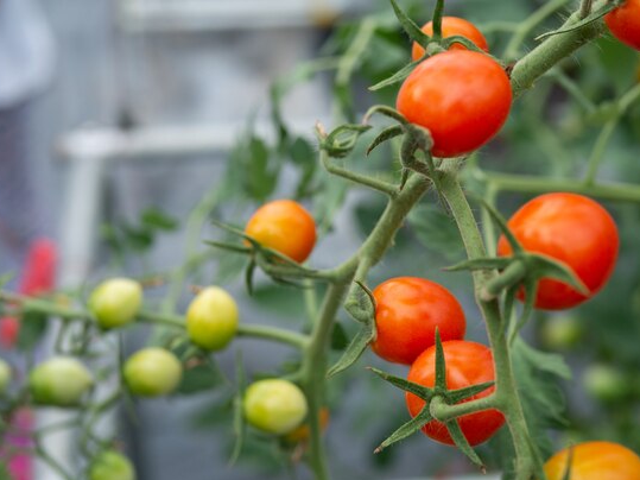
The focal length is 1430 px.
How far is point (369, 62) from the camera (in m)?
0.575
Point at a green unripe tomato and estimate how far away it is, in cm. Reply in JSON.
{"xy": [213, 319], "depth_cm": 46.8}
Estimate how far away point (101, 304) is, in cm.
49.3
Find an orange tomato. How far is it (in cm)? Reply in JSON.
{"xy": [284, 228], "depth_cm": 42.2}
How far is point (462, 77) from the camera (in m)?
0.329
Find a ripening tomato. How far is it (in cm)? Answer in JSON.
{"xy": [566, 244], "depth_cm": 34.3}
